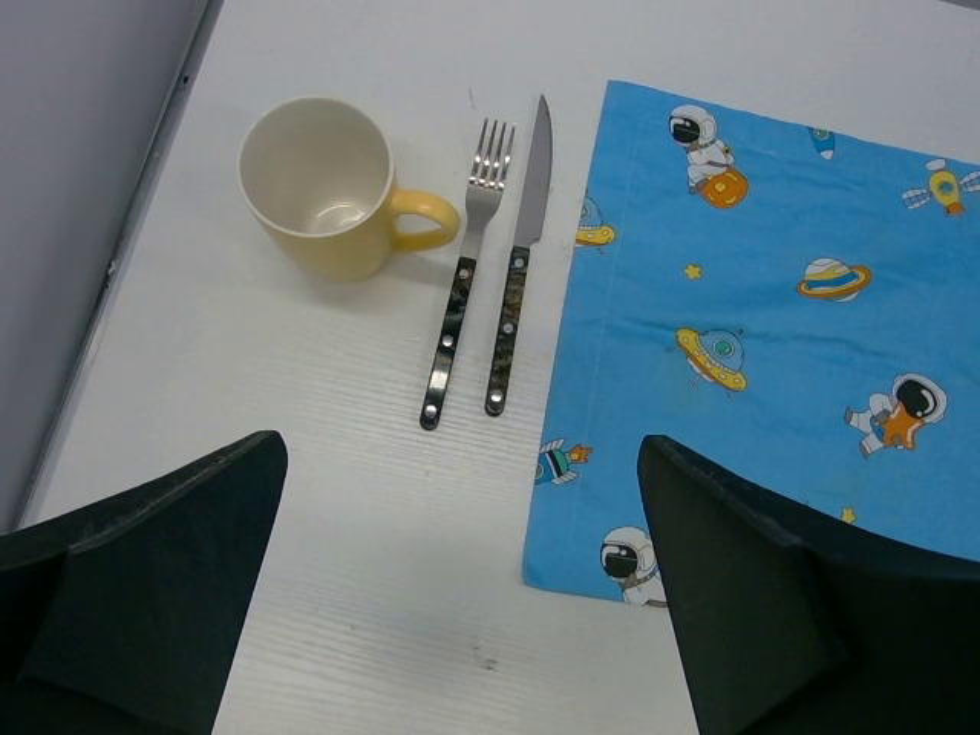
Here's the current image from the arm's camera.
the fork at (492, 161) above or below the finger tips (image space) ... above
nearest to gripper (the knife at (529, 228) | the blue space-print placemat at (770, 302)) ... the knife
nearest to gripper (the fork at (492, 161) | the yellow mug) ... the yellow mug
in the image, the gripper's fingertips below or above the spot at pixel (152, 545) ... above
